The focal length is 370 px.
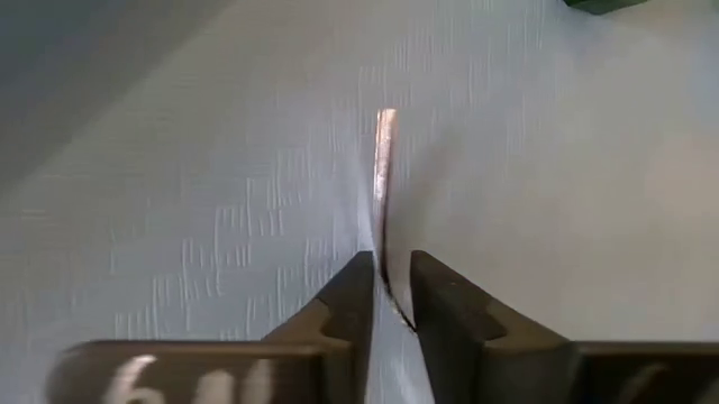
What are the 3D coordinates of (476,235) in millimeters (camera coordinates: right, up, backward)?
(42, -11, -134)

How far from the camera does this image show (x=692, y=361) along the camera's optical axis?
0.117ft

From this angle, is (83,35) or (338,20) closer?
(83,35)

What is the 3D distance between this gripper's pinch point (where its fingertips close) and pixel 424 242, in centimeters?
2.1

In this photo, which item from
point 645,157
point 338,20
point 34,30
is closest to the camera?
point 34,30

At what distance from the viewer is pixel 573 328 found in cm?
15.7

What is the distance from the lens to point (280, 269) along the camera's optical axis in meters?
0.108

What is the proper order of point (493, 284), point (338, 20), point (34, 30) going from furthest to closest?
point (493, 284), point (338, 20), point (34, 30)

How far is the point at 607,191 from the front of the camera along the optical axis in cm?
16.0

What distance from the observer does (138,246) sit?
0.094 m

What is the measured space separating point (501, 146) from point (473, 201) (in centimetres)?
2.4

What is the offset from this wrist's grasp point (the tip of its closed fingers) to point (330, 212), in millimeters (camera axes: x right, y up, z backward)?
(-20, 17, -3)

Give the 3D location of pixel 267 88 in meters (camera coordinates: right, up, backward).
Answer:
(-0.027, 0.033, -0.104)

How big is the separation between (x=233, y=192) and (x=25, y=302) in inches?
2.12

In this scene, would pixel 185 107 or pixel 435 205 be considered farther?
pixel 435 205

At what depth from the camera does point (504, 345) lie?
0.184 ft

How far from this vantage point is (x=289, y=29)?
0.343 ft

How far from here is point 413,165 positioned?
0.123 metres

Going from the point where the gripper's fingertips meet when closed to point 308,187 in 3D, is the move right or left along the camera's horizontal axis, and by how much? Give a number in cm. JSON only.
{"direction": "left", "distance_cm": 2.6}

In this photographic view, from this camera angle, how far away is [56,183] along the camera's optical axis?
0.284 feet

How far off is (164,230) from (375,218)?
2.41 inches

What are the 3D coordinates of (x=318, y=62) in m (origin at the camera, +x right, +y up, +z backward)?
(-0.013, 0.043, -0.109)

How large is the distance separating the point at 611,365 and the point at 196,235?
0.310 feet

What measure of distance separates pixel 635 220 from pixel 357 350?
166mm

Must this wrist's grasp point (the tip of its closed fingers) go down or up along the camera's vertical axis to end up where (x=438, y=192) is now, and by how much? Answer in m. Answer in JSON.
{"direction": "up", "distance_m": 0.023}

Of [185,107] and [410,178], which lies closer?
[185,107]

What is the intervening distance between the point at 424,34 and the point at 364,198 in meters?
0.059
